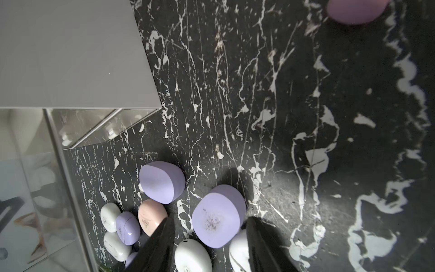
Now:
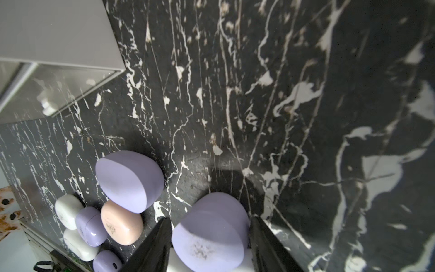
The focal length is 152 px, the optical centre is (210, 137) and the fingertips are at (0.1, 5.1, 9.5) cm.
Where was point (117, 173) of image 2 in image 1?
[155, 174]
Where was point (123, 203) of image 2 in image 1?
[157, 197]
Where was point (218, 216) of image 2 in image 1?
[223, 196]
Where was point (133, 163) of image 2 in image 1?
[166, 167]
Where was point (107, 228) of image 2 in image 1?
[142, 223]
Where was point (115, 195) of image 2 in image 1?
[152, 191]
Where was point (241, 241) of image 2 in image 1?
[239, 215]
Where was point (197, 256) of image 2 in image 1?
[209, 229]
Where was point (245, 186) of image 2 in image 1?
[240, 179]
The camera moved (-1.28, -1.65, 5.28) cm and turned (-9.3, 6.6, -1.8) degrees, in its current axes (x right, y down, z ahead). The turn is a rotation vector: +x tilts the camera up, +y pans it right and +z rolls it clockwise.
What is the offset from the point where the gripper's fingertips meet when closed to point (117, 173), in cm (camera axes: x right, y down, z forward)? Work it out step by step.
Match in image 1: (155, 174)
Lens distortion: small
Without the rotation = (155, 174) rotated by (9.3, -6.6, 1.8) degrees = (135, 148)
Shift in y = 148 − 173 = -25 px
Pixels from centre = 148 − 137 = 11 px
Depth = (focal length × move down − pixels from centre × move ahead) ÷ shift = (152 × (-1.65) − 11 × 5.28) ÷ (-25) = (-250.8 − 58.08) ÷ (-25) = -308.88 ÷ (-25) = 12.4 cm
Right of the camera ≈ -7.6 cm
Down from the camera ≈ 2.7 cm
From the fingertips = (right, down, depth) − fingertips = (-7.6, 2.7, 12.4) − (0.1, 5.1, 9.5) = (-7.7, -2.4, 2.9) cm
Would the fingertips close on that exact spot? no
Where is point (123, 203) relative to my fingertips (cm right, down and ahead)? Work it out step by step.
Match in image 1: (157, 197)
Lens distortion: small
Without the rotation = (157, 197) rotated by (9.3, -6.6, 1.8) degrees = (138, 170)
Shift in y = 170 − 203 = -33 px
Pixels from centre = 170 − 137 = 33 px
Depth = (focal length × move down − pixels from centre × move ahead) ÷ shift = (152 × (-1.65) − 33 × 5.28) ÷ (-33) = (-250.8 − 174.24) ÷ (-33) = -425.04 ÷ (-33) = 12.9 cm
Right of the camera ≈ -7.4 cm
Down from the camera ≈ 5.2 cm
From the fingertips = (right, down, depth) − fingertips = (-7.4, 5.2, 12.9) − (0.1, 5.1, 9.5) = (-7.5, 0.1, 3.4) cm
Would the fingertips close on that exact spot? no
